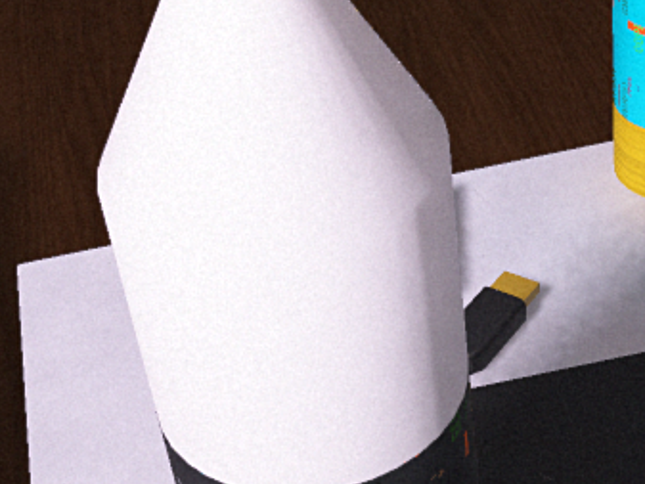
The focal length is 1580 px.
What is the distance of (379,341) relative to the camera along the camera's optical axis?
38.6 centimetres

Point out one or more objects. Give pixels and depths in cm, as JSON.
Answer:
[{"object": "plug", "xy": [496, 316], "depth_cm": 66.6}, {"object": "bottle", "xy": [301, 320], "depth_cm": 37.4}]

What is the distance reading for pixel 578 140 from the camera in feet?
7.715

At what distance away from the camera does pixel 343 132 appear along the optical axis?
0.362m

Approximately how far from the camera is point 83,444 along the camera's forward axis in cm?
65.8

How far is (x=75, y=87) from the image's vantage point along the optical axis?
103.57 inches

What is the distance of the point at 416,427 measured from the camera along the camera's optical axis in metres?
0.411

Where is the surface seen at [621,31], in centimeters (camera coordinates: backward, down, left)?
(-69.7, -9.4, -13.3)

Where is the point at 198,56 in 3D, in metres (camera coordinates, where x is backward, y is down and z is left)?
(-0.357, -0.042, 0.028)

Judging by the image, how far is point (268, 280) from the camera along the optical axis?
0.366 meters

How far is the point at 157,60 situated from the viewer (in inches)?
14.42
